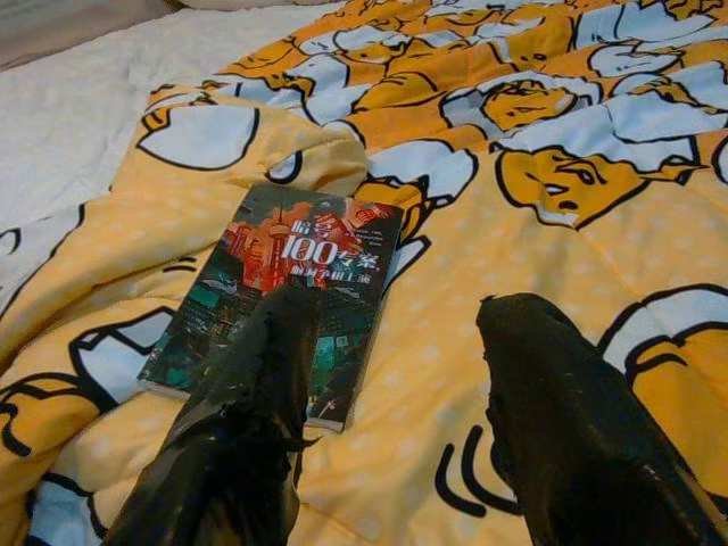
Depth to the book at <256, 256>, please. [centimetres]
36.1cm
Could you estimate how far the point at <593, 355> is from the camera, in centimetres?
7.5cm
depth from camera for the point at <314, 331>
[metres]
0.101m
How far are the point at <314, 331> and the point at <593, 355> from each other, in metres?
0.054m
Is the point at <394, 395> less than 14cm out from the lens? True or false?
False
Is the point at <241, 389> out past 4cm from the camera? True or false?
True
